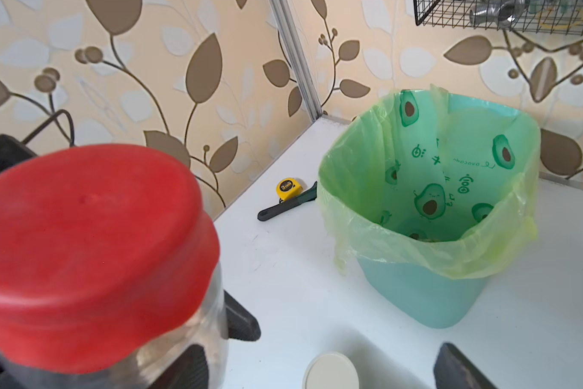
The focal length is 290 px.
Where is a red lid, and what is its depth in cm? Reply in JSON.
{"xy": [71, 294], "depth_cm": 7.0}
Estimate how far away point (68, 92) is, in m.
0.536
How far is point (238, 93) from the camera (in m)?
0.770
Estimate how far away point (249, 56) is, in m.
0.761
